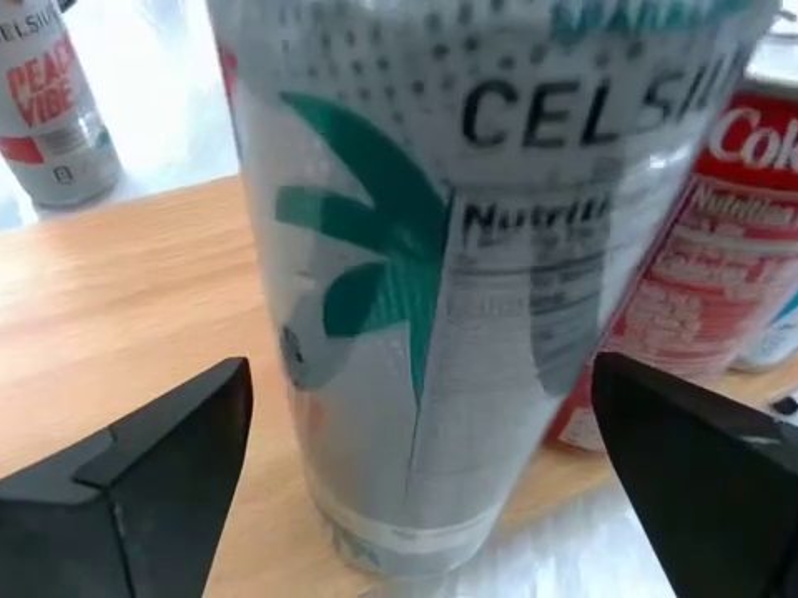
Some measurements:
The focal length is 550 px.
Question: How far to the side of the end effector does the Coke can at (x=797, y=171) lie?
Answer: right 5.8 centimeters

